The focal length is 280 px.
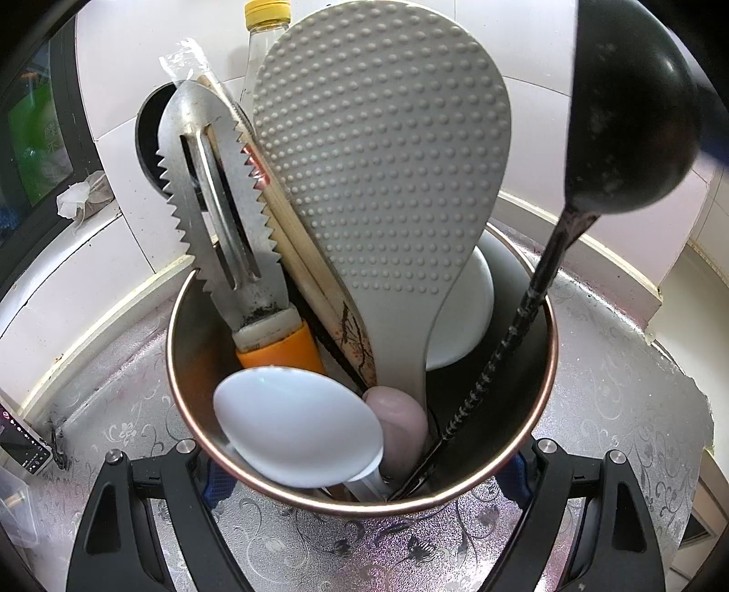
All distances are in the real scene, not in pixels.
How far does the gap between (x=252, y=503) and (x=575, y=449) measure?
0.847 feet

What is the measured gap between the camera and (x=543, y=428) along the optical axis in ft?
0.578

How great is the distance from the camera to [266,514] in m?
0.146

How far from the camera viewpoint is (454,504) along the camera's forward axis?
148mm

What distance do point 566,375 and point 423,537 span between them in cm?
19.0

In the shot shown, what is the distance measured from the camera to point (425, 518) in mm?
144

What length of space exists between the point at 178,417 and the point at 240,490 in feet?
0.295

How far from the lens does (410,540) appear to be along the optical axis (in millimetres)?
134

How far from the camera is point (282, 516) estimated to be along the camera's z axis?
146 mm

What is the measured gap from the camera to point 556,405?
188 mm

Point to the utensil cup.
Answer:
(486, 436)

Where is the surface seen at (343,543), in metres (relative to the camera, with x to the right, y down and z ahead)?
(-0.013, 0.158, 0.134)

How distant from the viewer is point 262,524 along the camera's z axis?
5.52 inches

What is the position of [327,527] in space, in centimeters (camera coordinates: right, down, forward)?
(-2.4, 14.8, 14.1)
